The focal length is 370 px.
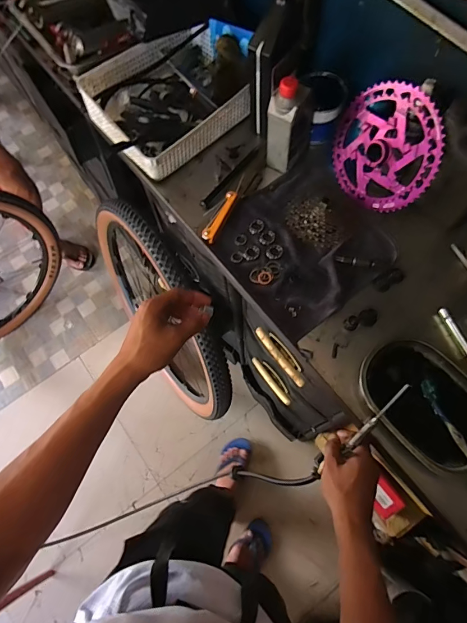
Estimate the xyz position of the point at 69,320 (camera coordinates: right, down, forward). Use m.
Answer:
(-0.686, 0.036, 1.567)

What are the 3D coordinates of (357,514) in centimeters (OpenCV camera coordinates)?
(15.7, 25.7, 47.1)

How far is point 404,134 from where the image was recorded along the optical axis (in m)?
0.608

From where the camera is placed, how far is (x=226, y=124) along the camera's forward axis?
0.781 metres

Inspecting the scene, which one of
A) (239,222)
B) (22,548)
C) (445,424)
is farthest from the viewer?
(239,222)

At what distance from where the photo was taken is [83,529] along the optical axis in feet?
4.131

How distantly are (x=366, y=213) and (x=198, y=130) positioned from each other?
1.171ft

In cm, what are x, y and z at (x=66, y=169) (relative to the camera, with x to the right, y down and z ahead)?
(-82.2, -70.1, 184.0)

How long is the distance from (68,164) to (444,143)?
174.8 cm

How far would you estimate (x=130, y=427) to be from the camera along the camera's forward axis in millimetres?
1382

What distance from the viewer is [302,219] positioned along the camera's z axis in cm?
70.3

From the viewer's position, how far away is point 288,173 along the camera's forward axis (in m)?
0.755

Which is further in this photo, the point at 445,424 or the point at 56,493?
the point at 445,424

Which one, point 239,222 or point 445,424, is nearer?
point 445,424

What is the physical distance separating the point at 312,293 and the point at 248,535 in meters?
0.940

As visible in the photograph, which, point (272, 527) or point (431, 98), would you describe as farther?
point (272, 527)

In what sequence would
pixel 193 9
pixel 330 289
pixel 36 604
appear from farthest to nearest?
pixel 36 604
pixel 193 9
pixel 330 289

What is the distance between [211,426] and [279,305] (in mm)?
878

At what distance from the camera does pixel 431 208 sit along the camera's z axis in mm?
656

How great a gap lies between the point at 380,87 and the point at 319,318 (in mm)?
391

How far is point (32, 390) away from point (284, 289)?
1.239 meters

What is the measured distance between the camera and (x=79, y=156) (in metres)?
1.070

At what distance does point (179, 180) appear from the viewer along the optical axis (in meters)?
0.769
